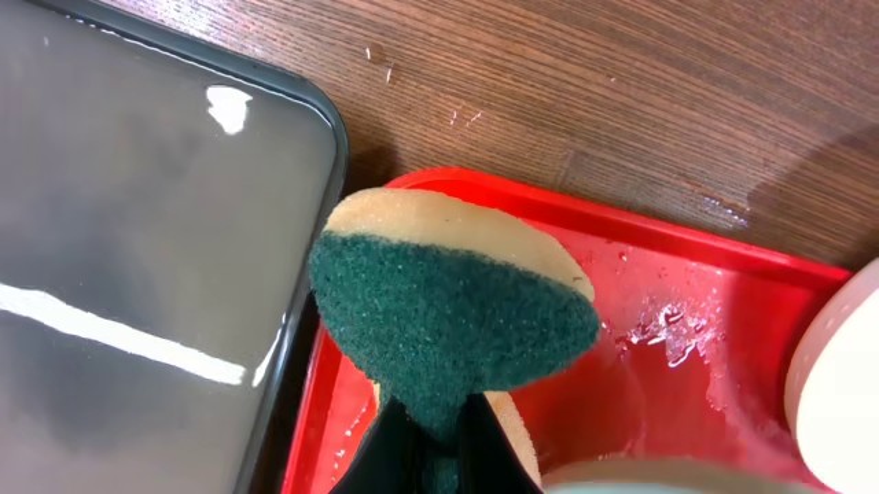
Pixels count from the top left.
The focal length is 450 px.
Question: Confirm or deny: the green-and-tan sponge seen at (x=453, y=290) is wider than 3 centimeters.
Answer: yes

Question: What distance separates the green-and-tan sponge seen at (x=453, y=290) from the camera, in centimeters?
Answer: 8.6 centimeters

